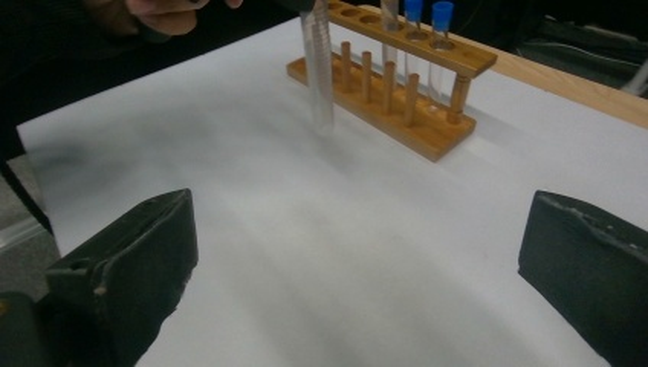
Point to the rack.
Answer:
[398, 92]

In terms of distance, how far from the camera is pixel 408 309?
22.9 centimetres

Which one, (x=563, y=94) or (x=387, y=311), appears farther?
(x=563, y=94)

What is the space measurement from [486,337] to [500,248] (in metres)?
0.072

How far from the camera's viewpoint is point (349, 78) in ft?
1.239

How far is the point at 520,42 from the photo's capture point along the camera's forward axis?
1.595 meters

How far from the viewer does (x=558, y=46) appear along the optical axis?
166.9 cm

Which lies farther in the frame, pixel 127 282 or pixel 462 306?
pixel 462 306

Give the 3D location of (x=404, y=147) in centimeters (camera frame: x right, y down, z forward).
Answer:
(8.3, -3.6, 34.0)

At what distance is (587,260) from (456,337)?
6.73 inches

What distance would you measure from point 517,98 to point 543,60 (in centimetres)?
154.3

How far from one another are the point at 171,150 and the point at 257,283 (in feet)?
0.642

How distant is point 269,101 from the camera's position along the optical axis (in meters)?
0.411

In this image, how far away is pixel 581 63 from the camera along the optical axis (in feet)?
5.083

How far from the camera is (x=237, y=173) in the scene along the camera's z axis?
330 mm

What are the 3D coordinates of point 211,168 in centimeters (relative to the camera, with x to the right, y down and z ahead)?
(-11.3, -1.4, 33.7)

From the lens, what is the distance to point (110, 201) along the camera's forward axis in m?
0.316

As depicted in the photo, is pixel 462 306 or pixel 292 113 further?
pixel 292 113
